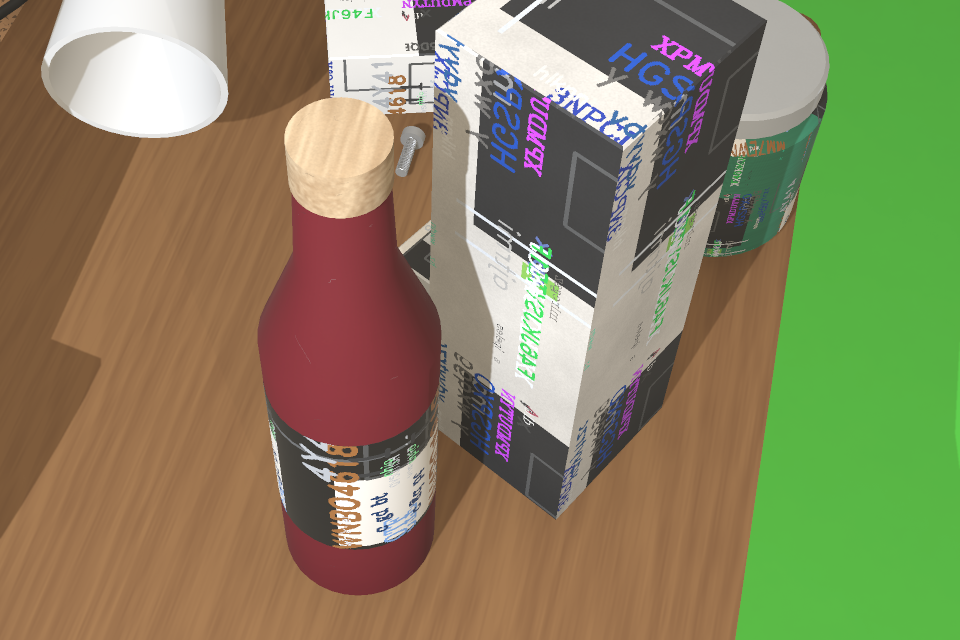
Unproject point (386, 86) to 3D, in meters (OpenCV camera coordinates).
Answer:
(-0.045, -0.113, 0.699)

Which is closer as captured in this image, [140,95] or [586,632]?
[586,632]

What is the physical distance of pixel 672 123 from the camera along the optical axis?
42.6 centimetres

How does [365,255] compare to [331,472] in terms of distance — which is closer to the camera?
[365,255]

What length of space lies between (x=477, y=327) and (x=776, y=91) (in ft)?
0.58

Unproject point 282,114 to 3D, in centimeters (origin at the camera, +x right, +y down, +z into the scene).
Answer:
(-9.8, -10.2, 71.3)

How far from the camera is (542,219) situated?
1.497 ft

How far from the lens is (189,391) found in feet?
2.02

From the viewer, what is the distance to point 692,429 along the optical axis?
61.7 centimetres

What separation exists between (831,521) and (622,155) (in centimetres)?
107.2

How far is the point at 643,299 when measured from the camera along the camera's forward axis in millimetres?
507

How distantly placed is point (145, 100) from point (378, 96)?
0.12 meters

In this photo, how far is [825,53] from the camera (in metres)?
0.62

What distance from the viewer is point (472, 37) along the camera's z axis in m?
0.43

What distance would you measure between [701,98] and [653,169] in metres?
0.03

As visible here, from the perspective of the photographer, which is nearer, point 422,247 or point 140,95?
point 422,247

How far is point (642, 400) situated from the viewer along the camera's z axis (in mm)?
588
